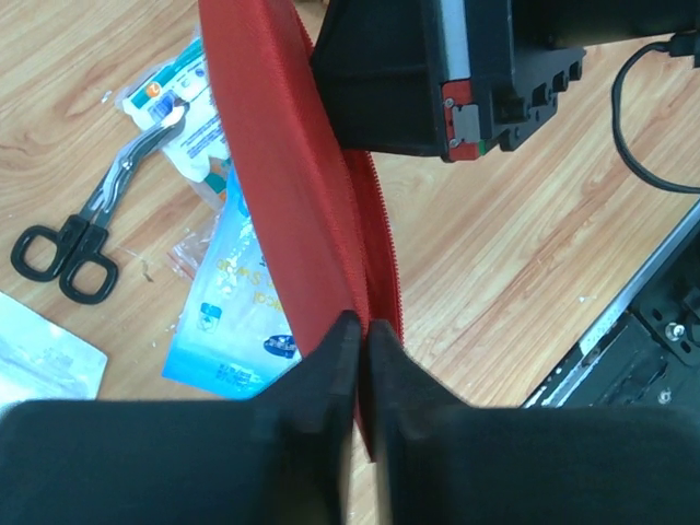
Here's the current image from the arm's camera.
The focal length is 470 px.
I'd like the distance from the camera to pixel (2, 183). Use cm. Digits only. 30
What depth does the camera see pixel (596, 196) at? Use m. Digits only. 0.37
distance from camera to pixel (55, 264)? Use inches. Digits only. 12
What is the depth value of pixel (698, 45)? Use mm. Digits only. 108
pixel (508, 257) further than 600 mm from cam No.
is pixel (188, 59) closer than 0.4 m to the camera Yes.
